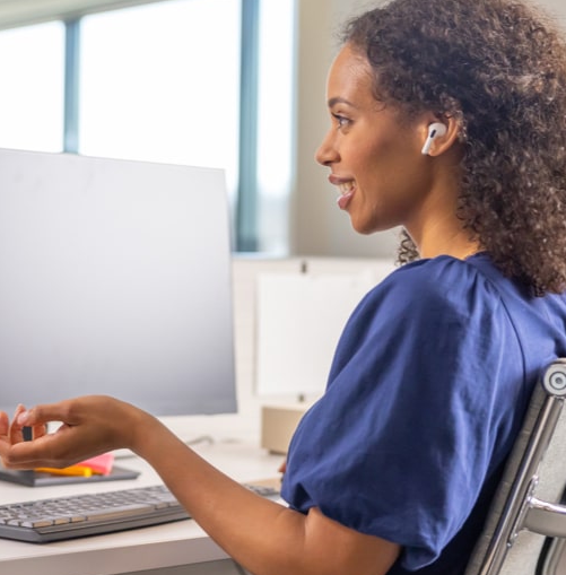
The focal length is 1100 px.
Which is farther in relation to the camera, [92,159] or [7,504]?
[92,159]

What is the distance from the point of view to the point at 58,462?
39.2 inches

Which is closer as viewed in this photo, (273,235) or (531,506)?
(531,506)

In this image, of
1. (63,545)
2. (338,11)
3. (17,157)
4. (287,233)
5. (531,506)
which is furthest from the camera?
(287,233)

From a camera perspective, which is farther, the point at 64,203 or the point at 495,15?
the point at 64,203

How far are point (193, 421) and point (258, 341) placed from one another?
182 mm

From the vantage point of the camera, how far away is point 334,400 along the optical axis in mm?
885

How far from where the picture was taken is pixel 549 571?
3.49ft

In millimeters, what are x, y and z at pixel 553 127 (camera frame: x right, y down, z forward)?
(243, -145, 986)

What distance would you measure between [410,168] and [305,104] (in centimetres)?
558

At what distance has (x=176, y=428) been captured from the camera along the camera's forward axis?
1.94m

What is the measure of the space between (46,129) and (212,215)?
6.73 meters

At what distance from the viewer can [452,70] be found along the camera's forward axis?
0.99 meters

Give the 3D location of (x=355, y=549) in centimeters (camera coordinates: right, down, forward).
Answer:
(6, 20, 85)

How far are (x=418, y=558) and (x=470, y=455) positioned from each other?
3.5 inches

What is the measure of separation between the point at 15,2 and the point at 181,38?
1.80m

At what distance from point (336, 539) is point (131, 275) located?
31.8 inches

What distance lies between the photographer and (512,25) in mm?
1022

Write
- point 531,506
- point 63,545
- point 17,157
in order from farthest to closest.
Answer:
1. point 17,157
2. point 63,545
3. point 531,506

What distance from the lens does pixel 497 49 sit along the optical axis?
3.25 ft

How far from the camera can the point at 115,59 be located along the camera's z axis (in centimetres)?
779

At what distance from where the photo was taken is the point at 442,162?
0.99 meters

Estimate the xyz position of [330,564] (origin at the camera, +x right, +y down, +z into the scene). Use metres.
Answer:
(0.04, 0.22, 0.86)
